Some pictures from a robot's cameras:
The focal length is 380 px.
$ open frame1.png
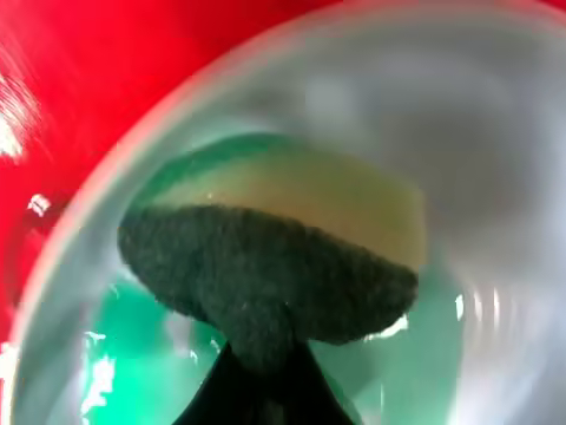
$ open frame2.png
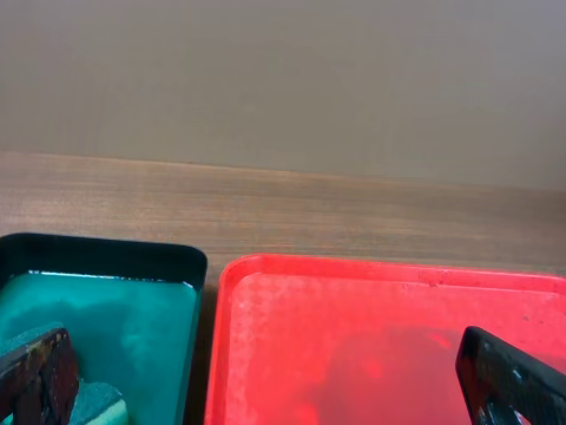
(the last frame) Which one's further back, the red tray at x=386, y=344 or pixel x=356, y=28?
pixel x=356, y=28
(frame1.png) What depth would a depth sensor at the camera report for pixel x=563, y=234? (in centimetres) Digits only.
12.1
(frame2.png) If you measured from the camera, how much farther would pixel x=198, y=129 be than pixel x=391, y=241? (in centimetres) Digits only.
10.0
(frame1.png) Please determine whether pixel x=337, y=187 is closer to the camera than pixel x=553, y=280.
Yep
